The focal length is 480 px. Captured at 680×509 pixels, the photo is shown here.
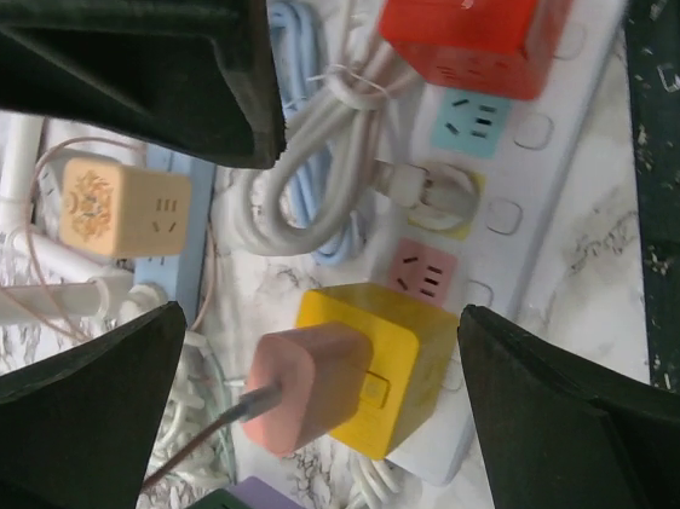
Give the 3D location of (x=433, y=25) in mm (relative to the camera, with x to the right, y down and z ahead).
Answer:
(36, -88, 182)

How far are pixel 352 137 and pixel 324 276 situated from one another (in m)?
0.12

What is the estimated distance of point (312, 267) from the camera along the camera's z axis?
0.32 m

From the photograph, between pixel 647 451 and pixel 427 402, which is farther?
pixel 427 402

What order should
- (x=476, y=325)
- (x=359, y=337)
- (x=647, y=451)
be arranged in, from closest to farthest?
(x=647, y=451) < (x=476, y=325) < (x=359, y=337)

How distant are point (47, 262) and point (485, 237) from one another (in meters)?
0.38

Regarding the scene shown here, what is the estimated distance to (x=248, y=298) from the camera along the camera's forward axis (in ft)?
1.12

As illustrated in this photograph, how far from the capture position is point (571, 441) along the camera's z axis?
7.9 cm

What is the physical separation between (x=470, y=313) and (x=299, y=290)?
7.72 inches

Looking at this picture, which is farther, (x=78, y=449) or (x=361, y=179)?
(x=361, y=179)

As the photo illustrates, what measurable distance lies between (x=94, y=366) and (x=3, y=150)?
1.728ft

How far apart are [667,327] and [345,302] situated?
0.511 feet

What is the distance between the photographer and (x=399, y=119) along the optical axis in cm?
25.4

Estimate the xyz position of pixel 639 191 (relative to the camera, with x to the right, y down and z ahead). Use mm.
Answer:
(148, -31, 231)

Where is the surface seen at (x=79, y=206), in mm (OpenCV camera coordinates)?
(-161, -30, 292)

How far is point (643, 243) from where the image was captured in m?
0.23

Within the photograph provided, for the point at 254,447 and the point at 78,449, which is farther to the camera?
the point at 254,447

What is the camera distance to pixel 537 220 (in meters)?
0.22

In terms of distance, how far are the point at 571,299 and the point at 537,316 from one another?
0.02 m

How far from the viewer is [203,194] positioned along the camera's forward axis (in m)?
0.34

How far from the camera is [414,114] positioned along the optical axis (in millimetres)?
250

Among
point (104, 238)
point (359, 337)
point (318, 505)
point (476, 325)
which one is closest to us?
point (476, 325)

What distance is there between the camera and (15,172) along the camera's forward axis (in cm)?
44.9
